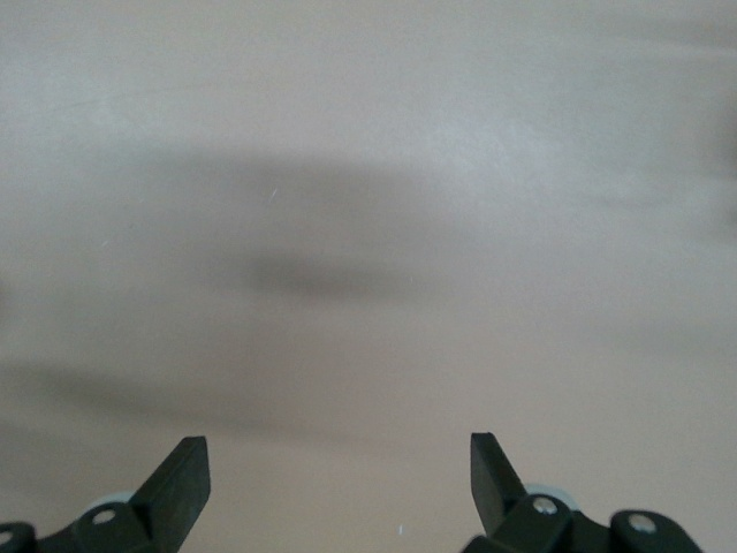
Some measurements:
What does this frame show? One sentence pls A plain, slightly shiny beige-grey surface with soft dark shadows or reflections, and black gripper fingers at the bottom edge.
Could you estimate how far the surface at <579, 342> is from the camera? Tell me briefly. Seen from the camera, the surface at <579, 342> lies at a depth of 43.5 centimeters.
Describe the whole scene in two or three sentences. The view is filled by a smooth, pale beige-grey surface with blurry darker patches and a few tiny light specks. Two black gripper fingers with visible screw heads reach in from the bottom left and bottom right. Nothing is held between them, and no separate objects are lying on the surface.
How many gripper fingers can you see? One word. Two
